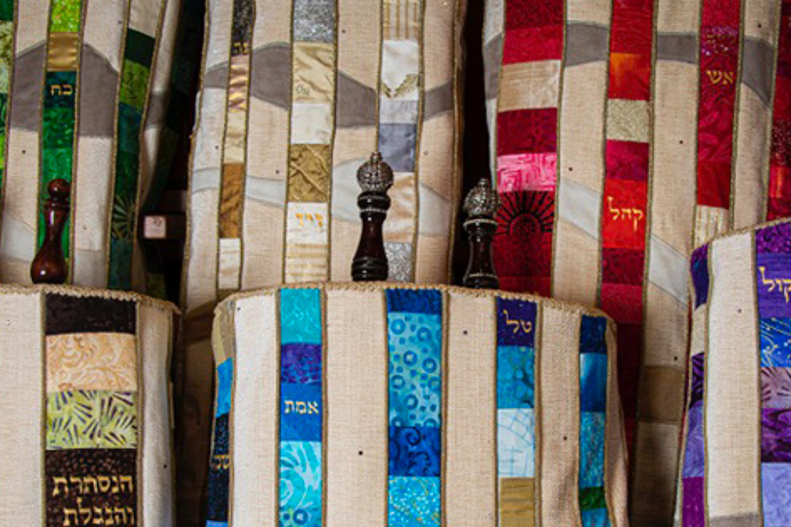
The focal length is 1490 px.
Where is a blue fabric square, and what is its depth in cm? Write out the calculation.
Position in the image: (413, 370)
Endpoints: (413, 313), (415, 425)
Size in the image = √((415 - 413)² + (425 - 313)²) = 112 px
Real size ≈ 9.7 cm
Depth = focal length × real size / size in the image = 1490 × 9.7 / 112 = 129.0 cm
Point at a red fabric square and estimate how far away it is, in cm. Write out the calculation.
Position in the image: (624, 214)
Endpoints: (622, 246), (624, 181)
Size in the image = √((624 - 622)² + (246 - 181)²) = 65 px
Real size ≈ 6.6 cm
Depth = focal length × real size / size in the image = 1490 × 6.6 / 65 = 151.3 cm
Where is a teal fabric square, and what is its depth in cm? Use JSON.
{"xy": [413, 514], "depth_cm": 127.8}
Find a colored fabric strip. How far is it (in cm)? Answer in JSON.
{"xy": [785, 484], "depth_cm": 128.1}
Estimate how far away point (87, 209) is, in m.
1.48
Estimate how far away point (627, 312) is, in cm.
149.4
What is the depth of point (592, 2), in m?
1.54
